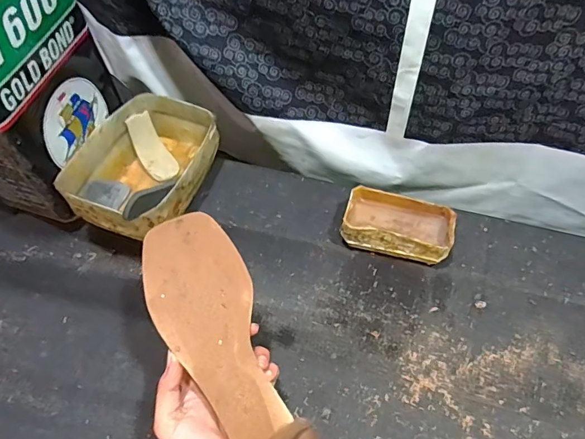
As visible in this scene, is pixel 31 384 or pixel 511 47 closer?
pixel 31 384

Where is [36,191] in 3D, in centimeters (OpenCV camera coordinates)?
(-28.0, -2.9, 50.2)

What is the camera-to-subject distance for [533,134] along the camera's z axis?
65.3 centimetres

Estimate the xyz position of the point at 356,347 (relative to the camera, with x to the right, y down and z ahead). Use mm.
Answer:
(71, 142, 466)

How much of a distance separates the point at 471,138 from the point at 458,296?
11.66 inches

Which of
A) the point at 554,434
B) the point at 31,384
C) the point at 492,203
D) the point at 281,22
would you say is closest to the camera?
the point at 554,434

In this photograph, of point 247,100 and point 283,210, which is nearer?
point 283,210

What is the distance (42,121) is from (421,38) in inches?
17.57

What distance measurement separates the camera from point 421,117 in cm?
64.4

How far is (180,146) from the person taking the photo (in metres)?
0.598

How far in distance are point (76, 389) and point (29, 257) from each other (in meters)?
0.201

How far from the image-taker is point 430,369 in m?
0.447

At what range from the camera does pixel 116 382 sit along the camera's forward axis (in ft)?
1.425

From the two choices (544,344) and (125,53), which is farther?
(125,53)

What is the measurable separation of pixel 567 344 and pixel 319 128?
0.466m

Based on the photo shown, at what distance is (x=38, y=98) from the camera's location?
451mm

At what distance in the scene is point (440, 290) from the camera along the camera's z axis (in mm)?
492

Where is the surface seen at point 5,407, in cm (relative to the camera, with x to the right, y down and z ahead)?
(-27.4, 18.1, 42.3)

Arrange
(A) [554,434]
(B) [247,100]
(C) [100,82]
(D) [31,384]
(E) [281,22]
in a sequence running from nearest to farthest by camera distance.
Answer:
(A) [554,434]
(D) [31,384]
(C) [100,82]
(E) [281,22]
(B) [247,100]

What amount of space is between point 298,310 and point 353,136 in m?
0.332

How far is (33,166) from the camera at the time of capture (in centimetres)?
46.4

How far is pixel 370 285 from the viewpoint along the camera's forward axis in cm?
50.6

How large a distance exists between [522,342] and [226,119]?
0.668 metres
